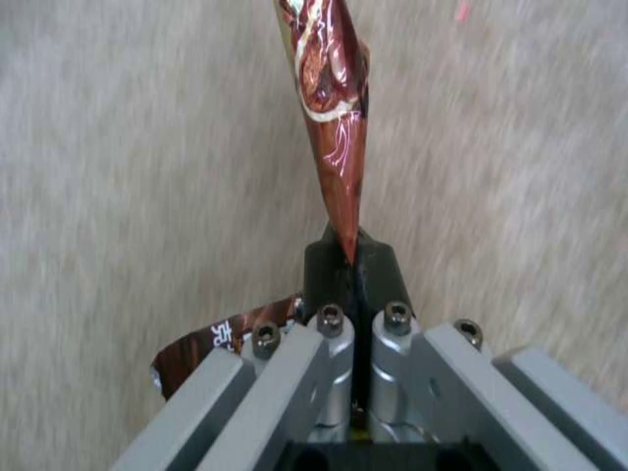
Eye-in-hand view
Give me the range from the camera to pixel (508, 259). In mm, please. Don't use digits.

One hundred forty-two millimetres.

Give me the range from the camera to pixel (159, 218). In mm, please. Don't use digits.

One hundred thirty-seven millimetres.

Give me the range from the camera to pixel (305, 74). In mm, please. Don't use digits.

Ninety-six millimetres.

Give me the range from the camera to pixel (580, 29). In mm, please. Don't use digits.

One hundred eighty-seven millimetres.

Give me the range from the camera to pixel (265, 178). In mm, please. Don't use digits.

One hundred forty-five millimetres.

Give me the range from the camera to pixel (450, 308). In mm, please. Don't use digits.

One hundred thirty-four millimetres.

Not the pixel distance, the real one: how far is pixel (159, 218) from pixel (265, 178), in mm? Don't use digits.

Forty-eight millimetres.

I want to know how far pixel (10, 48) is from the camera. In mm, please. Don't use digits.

One hundred fifty-eight millimetres.

